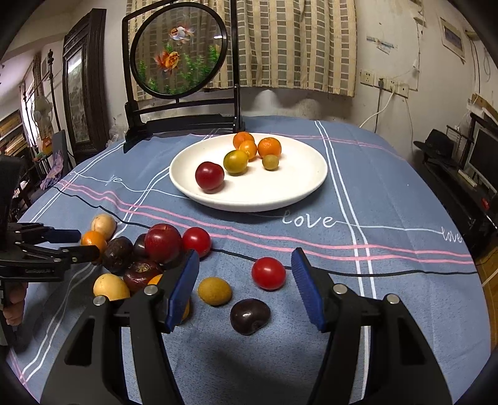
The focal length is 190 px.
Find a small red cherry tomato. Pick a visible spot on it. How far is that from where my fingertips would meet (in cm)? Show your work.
Where the fingertips would meet: pixel (248, 256), depth ≈ 12.9 cm
Small red cherry tomato: pixel (268, 273), depth ≈ 15.2 cm
Forward = object depth - fingertip depth = 15.2 - 12.9 = 2.3 cm
Right of the fingertips ≈ 1.7 cm
Down from the fingertips ≈ 2.2 cm
Straight-line distance = √(forward² + right² + down²) = √(2.3² + 1.7² + 2.2²) = 3.6 cm
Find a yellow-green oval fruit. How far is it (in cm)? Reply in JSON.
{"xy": [215, 291], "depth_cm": 14.2}
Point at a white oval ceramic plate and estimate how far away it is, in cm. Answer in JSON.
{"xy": [298, 193], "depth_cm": 21.6}
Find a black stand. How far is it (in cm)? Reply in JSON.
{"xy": [179, 51], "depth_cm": 36.4}
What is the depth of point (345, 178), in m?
0.289
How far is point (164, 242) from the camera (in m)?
0.160
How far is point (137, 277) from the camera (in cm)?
14.7
